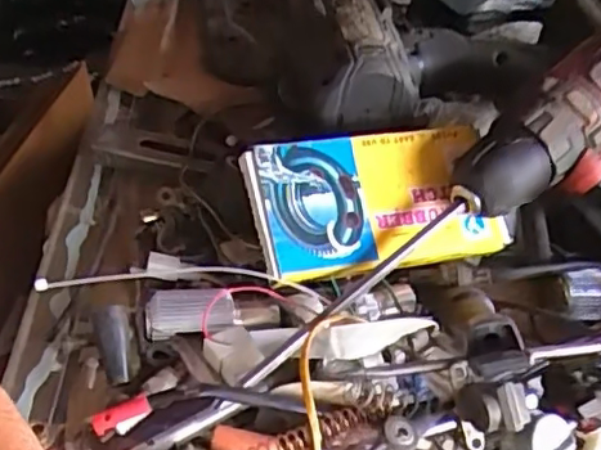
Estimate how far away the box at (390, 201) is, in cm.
40.5
